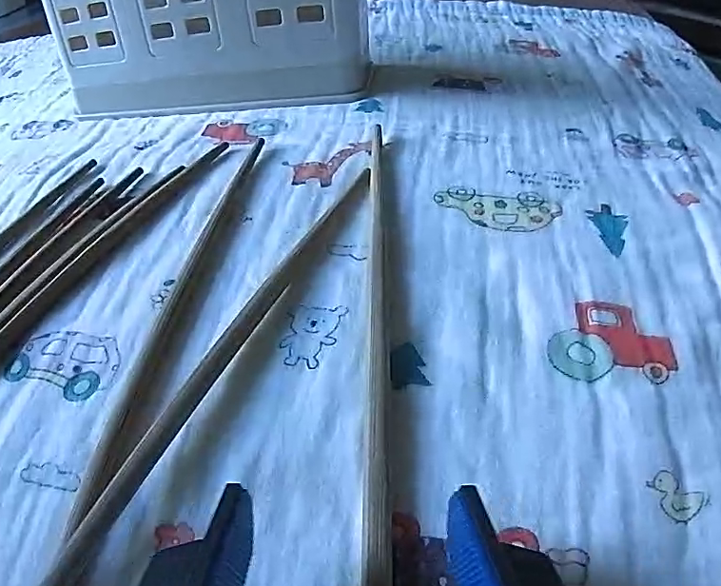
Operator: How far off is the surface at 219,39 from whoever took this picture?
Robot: About 297 mm.
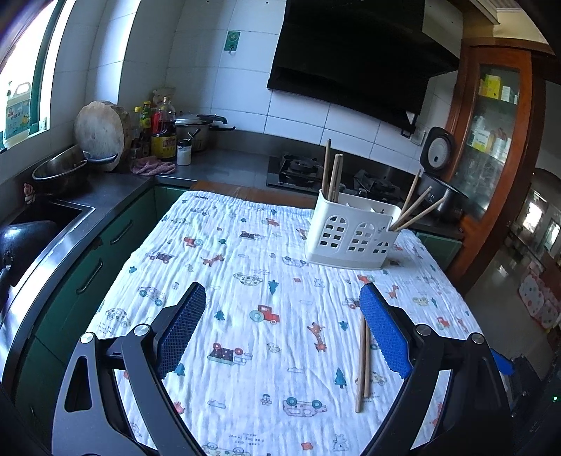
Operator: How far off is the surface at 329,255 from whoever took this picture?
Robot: About 443 mm.
